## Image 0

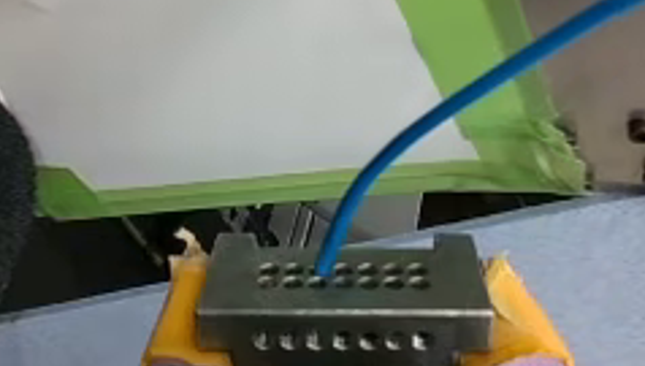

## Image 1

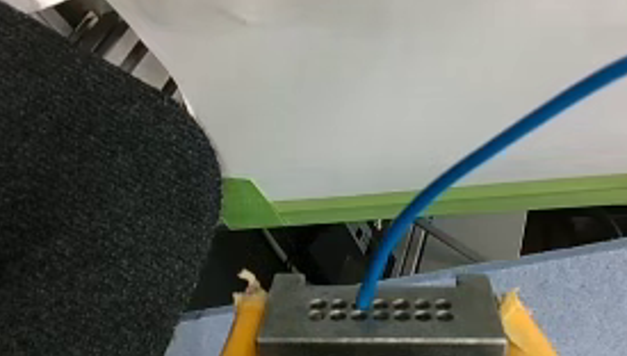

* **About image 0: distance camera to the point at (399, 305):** 11.2 centimetres.
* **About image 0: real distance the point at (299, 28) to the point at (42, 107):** 18.6 centimetres.
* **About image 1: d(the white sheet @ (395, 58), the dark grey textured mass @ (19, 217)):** 20.4 centimetres.
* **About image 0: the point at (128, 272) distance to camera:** 84.4 centimetres.
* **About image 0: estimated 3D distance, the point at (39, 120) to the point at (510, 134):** 26.0 centimetres.
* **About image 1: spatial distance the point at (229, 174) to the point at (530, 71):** 21.6 centimetres.
